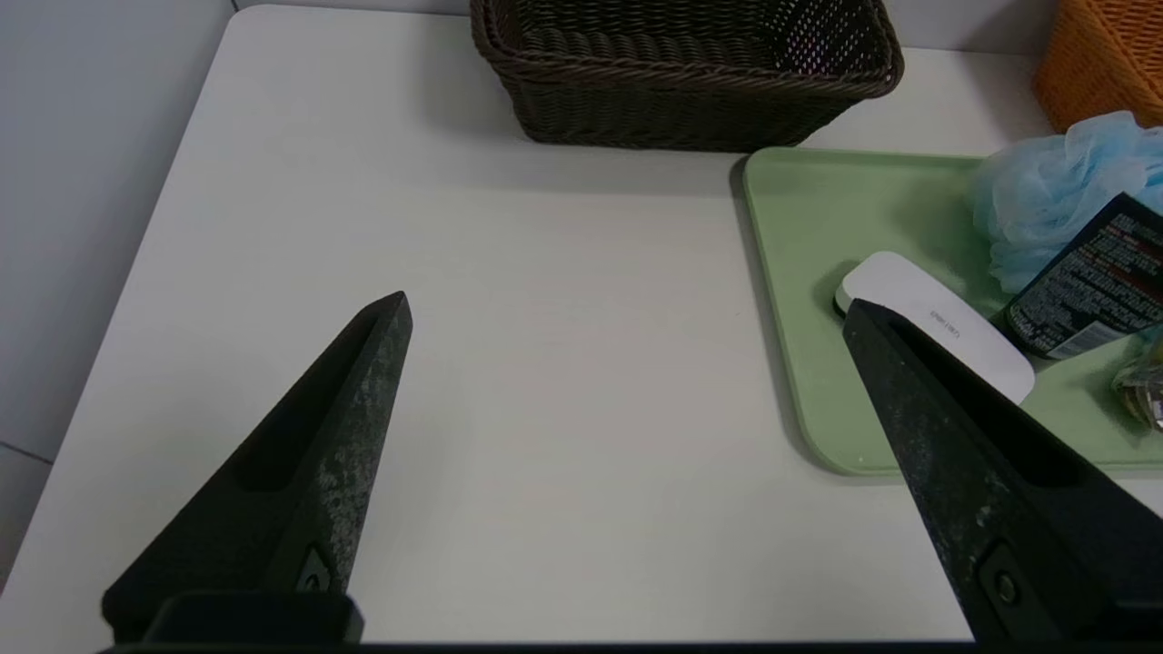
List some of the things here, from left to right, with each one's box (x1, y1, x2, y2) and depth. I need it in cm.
- dark brown wicker basket: [471, 0, 903, 152]; 37.7 cm
- green tray: [744, 148, 1163, 475]; 45.1 cm
- orange wicker basket: [1034, 0, 1163, 132]; 47.6 cm

